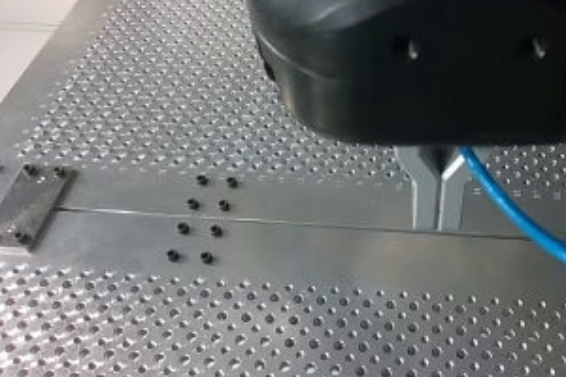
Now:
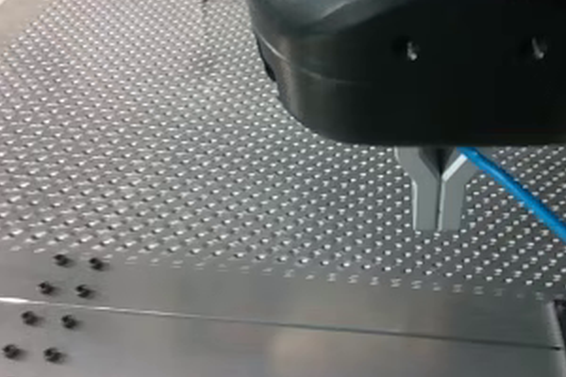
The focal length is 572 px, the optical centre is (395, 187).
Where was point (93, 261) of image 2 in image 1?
[229, 180]
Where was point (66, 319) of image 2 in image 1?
[214, 229]
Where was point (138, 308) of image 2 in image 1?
[273, 218]
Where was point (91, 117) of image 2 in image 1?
[206, 55]
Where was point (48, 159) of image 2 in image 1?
[176, 94]
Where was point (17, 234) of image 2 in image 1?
[162, 160]
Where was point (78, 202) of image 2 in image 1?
[208, 131]
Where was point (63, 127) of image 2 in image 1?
[184, 65]
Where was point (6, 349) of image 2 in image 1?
[169, 254]
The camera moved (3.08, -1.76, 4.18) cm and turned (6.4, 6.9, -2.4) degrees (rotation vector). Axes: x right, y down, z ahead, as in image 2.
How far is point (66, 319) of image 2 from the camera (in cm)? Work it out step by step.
Same point in image 1: (214, 229)
Lens distortion: small
Without the rotation = (214, 229) rotated by (-6.4, -6.9, 2.4) degrees = (128, 288)
Disparity in x = 128 − 66 = 62 px
Pixels from centre = 128 − 395 = -267 px
Depth = (focal length × move right − pixels from centre × move ahead) / disparity = (572 × 3.08 − (-267) × 4.18) / 62 = (1761.76 − (-1116.06)) / 62 = 2877.82 / 62 = 46.4 cm
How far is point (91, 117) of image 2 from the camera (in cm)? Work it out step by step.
Same point in image 1: (206, 55)
Lens distortion: small
Without the rotation = (206, 55) rotated by (-6.4, -6.9, 2.4) degrees = (135, 107)
Disparity in x = 135 − 91 = 44 px
Pixels from centre = 135 − 395 = -260 px
Depth = (focal length × move right − pixels from centre × move ahead) / disparity = (572 × 3.08 − (-260) × 4.18) / 44 = (1761.76 − (-1086.8)) / 44 = 2848.56 / 44 = 64.7 cm
